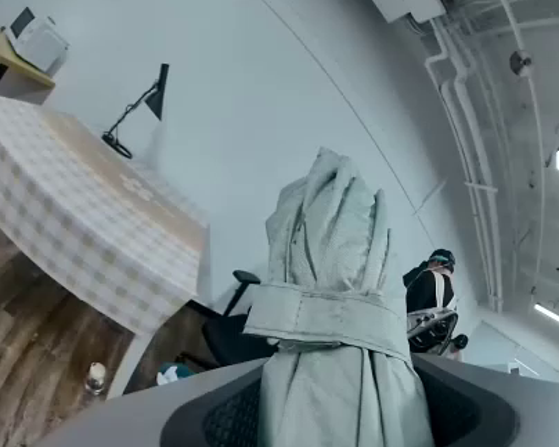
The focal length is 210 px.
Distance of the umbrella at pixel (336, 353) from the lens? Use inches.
3.0 in
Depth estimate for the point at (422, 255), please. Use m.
2.212 m
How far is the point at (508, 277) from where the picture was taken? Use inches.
89.6 in
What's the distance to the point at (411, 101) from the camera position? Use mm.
1700 mm
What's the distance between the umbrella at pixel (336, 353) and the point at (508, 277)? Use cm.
476.4 cm
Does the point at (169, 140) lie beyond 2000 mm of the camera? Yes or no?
no
